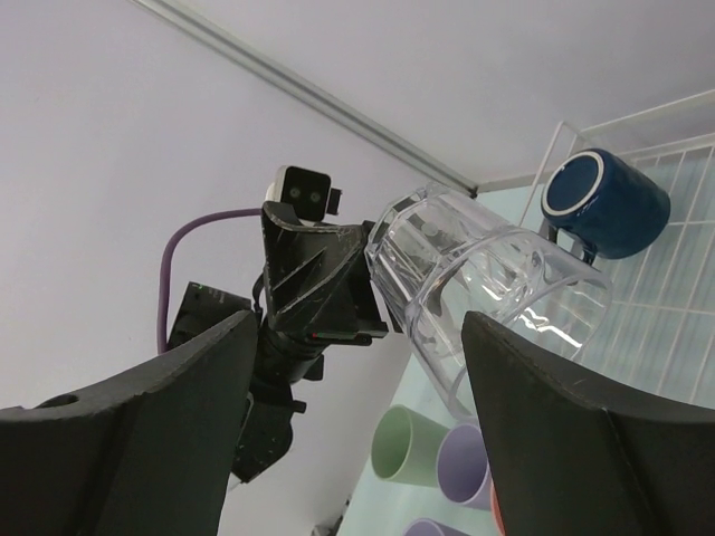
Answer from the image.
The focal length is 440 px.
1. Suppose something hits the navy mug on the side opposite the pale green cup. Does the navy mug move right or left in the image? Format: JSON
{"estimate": "left"}
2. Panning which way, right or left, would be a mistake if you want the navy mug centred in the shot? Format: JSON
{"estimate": "left"}
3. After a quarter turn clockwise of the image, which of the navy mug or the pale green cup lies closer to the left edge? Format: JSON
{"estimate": "the pale green cup"}
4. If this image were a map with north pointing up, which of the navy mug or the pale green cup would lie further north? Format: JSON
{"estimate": "the navy mug"}
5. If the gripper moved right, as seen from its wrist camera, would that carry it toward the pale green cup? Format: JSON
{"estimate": "yes"}
